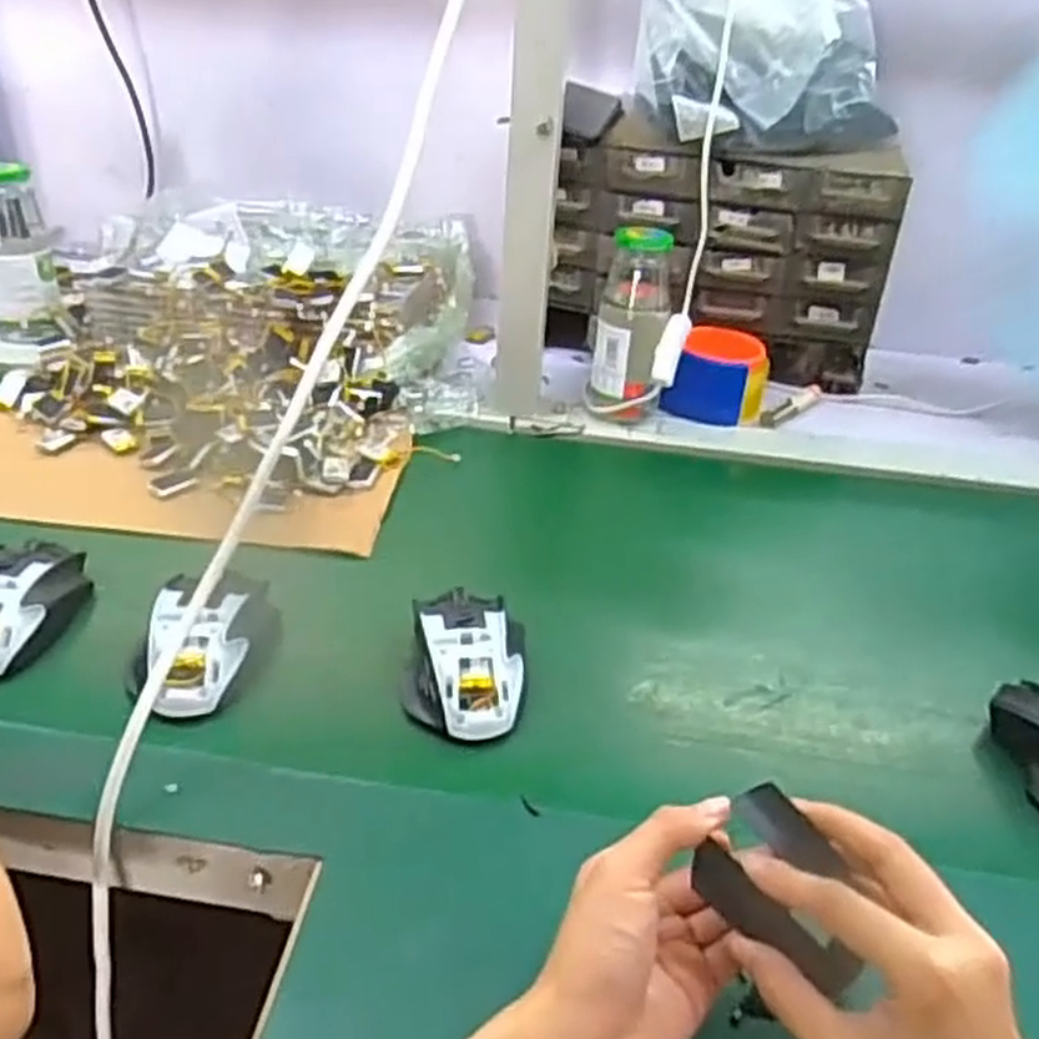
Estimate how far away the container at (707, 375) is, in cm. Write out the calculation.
Endpoints: (661, 392), (761, 411)
Physical size ≈ 9.4 cm
Apparent size = √((761 - 661)² + (411 - 392)²) = 102 px
Focal length ≈ 1000 px
Distance = focal length · physical size / apparent size = 1000 · 9.4 / 102 = 92.2 cm
